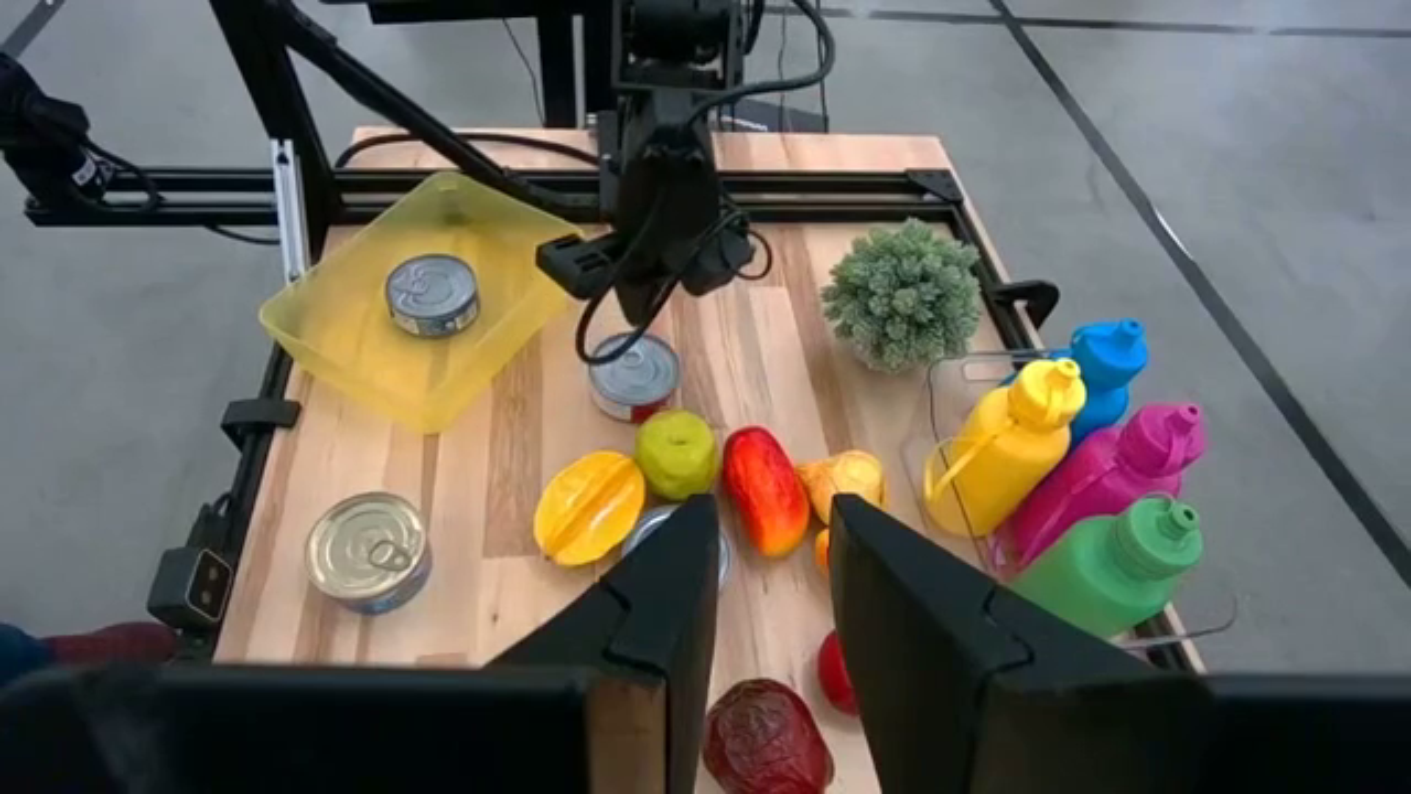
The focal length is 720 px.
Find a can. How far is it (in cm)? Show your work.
Location: (369, 550)
Opposite edges: (329, 511), (413, 595)
Size in pixels = √((413 − 329)² + (595 − 511)²) = 119 px
True size ≈ 9.1 cm
Distance = focal length × true size ÷ size in pixels = 720 × 9.1 ÷ 119 = 55.1 cm
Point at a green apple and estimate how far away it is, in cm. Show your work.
Location: (677, 459)
Opposite edges: (636, 455), (717, 455)
Size in pixels = 717 − 636 = 81 px
True size ≈ 6.8 cm
Distance = focal length × true size ÷ size in pixels = 720 × 6.8 ÷ 81 = 60.4 cm
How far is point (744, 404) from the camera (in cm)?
69.7
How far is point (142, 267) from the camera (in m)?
1.805
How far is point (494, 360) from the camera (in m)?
0.675
